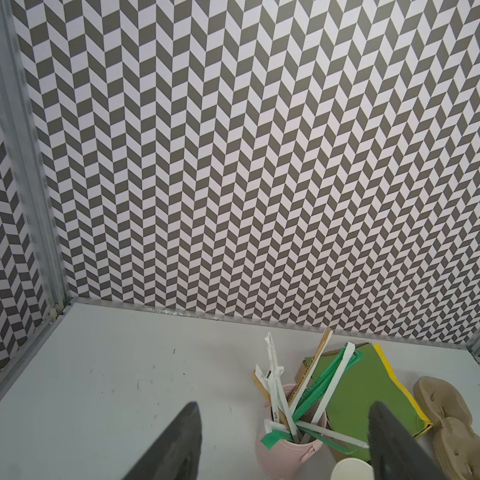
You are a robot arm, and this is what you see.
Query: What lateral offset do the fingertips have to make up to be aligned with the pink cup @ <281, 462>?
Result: Taken left-right from the claw, the pink cup @ <281, 462> is located 1.0 cm right.
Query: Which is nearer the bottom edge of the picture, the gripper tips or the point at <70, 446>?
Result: The point at <70, 446> is nearer the bottom of the picture than the gripper tips.
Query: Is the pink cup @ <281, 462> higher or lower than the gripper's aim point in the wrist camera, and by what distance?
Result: In the wrist camera image, the vertical offset of the pink cup @ <281, 462> from the gripper's pointing line is 36.4 cm down.
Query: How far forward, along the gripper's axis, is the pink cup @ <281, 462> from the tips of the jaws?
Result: Along where the gripper points, the separation between its tips and the pink cup @ <281, 462> is 17.5 cm.
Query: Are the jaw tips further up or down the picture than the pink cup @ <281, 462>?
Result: The jaw tips are further up in the picture.
